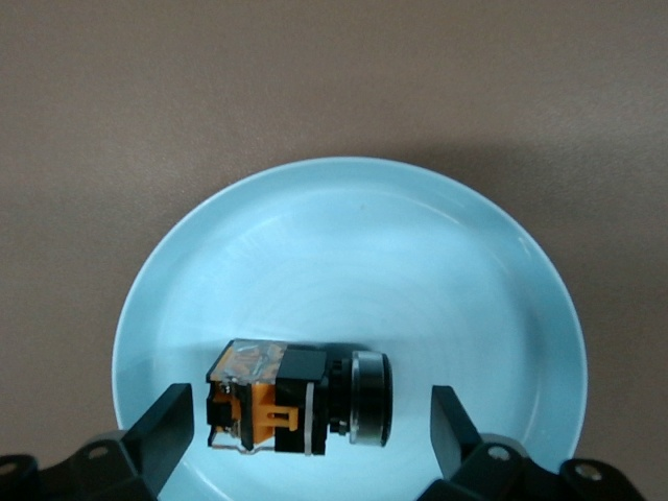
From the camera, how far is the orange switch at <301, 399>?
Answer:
14.1 centimeters
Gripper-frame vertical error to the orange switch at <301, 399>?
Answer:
up 1.4 centimeters
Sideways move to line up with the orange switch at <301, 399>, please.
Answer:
left 0.2 centimeters
